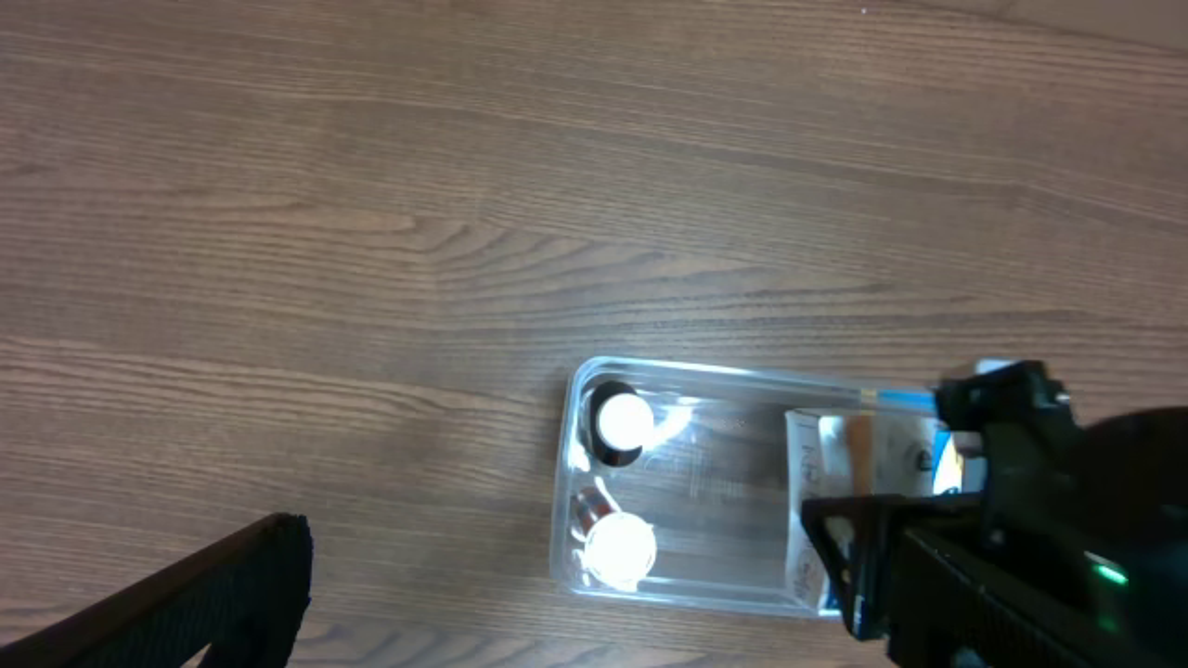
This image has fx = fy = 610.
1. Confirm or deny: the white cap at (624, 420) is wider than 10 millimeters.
Yes.
